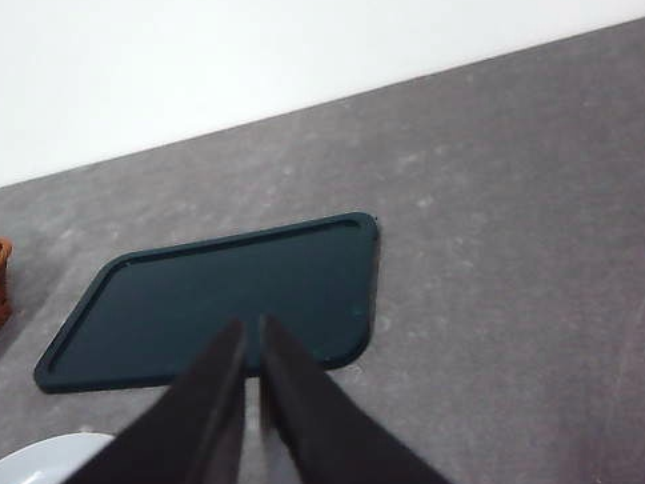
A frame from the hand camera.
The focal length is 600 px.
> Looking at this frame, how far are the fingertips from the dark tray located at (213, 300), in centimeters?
about 35.7 cm
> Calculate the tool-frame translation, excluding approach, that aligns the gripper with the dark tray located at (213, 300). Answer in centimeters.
left by 2.8 cm, down by 18.0 cm
